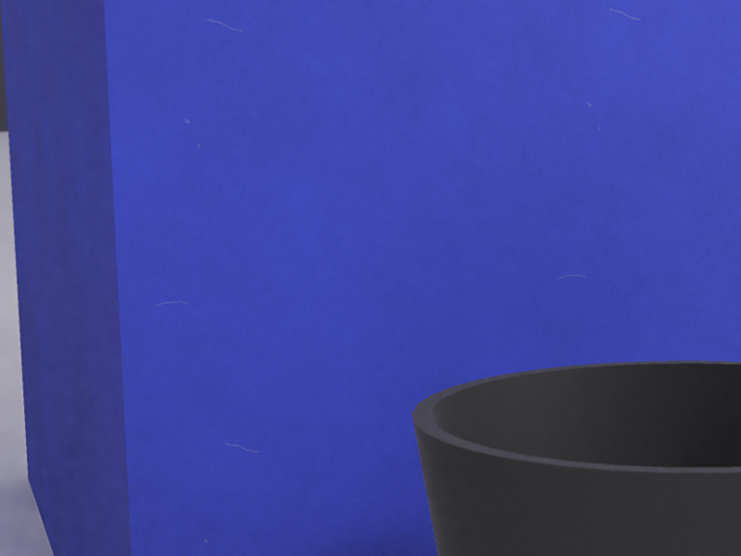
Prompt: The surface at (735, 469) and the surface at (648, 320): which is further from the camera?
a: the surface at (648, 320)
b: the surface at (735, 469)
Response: a

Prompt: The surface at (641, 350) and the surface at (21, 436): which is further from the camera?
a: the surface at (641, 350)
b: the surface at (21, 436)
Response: b

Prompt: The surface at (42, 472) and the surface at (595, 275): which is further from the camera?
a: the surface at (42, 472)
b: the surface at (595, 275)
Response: a

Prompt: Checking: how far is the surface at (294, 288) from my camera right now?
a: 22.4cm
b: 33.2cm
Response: b

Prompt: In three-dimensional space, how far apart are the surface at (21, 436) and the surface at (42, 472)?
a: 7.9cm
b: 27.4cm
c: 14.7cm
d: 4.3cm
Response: c

